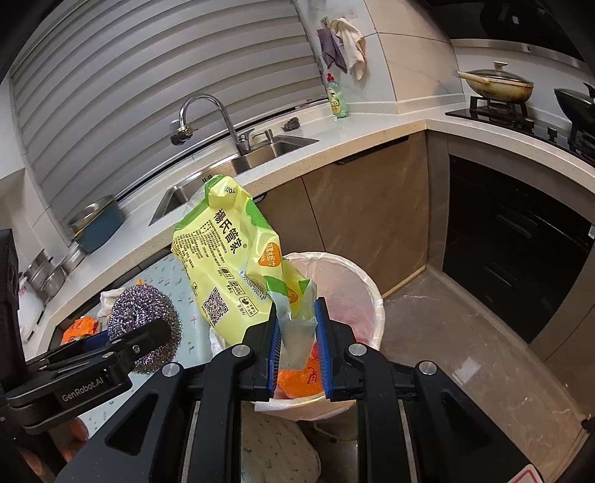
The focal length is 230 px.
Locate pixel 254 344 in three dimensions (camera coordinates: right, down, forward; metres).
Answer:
(-0.017, 0.037, 0.083)

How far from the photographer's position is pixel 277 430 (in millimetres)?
278

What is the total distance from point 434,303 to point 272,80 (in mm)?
1330

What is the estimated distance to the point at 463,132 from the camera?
496mm

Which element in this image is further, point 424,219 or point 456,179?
point 424,219

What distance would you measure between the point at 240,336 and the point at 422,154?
2.773ft

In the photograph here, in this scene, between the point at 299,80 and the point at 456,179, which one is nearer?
the point at 456,179

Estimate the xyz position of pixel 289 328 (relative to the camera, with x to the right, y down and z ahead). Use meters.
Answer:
(-0.005, 0.038, 0.109)

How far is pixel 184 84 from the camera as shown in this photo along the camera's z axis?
75.2 centimetres

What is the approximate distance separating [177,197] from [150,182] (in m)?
0.22

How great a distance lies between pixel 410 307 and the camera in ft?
3.17

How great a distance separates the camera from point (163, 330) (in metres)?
0.13

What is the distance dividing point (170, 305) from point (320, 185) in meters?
0.53

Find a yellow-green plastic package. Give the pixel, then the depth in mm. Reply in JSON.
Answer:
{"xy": [227, 256], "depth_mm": 165}

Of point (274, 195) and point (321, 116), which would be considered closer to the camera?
point (274, 195)

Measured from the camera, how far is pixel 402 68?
0.62 m

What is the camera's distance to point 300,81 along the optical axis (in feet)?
3.13

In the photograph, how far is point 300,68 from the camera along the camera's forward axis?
2.994 ft
